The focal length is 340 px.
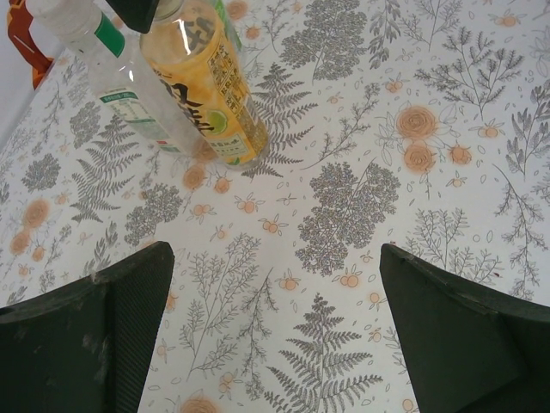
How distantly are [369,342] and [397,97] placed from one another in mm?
256

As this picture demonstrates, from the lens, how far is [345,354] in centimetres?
30.1

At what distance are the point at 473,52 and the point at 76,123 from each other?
51.8cm

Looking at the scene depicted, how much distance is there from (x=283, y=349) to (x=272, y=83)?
0.996 ft

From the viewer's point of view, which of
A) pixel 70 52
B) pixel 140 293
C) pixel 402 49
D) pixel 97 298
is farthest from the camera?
pixel 70 52

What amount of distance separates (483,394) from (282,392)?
10.25 inches

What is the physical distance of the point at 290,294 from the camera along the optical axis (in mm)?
329

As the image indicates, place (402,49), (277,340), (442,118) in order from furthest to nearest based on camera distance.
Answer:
(402,49)
(442,118)
(277,340)

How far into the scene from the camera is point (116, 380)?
9.9 centimetres

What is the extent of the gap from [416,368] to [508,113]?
32.5cm

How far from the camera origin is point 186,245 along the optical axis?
14.75 inches

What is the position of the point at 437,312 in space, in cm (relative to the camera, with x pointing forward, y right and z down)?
(9.7, 4.8, 3.1)

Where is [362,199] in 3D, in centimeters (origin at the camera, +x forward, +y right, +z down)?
(34.2, 9.2, -0.8)

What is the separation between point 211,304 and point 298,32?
0.35m

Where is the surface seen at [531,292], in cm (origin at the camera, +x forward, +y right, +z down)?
(28.1, 21.9, 7.2)

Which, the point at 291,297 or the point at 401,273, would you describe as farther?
the point at 291,297

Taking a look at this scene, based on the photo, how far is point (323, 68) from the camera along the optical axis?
0.41m

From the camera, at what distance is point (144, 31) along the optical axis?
0.702 feet

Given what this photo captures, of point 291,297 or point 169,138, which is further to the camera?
point 169,138

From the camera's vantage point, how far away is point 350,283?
319 millimetres

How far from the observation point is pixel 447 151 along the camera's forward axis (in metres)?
0.34

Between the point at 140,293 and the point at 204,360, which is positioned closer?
the point at 140,293

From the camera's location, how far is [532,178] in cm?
30.8
